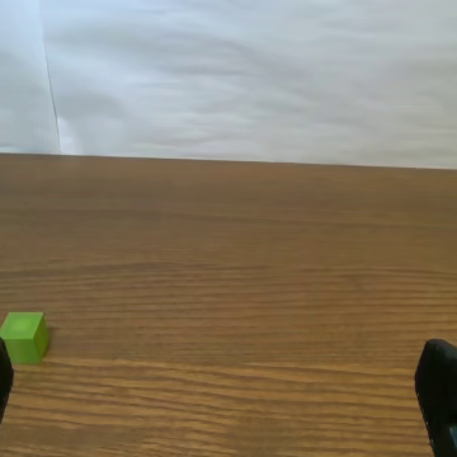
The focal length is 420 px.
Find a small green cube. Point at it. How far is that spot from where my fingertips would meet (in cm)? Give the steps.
Where the fingertips would meet: at (212, 360), depth ≈ 9.9 cm
Small green cube: at (26, 334), depth ≈ 29.8 cm
Forward = object depth − fingertip depth = 29.8 − 9.9 = 19.9 cm
Right of the fingertips ≈ -13.4 cm
Down from the fingertips ≈ 4.3 cm
Total distance = √(forward² + right² + down²) = √(19.9² + (-13.4)² + 4.3²) = 24.4 cm
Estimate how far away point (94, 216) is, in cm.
48.7
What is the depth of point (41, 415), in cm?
26.9
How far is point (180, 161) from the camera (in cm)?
62.4
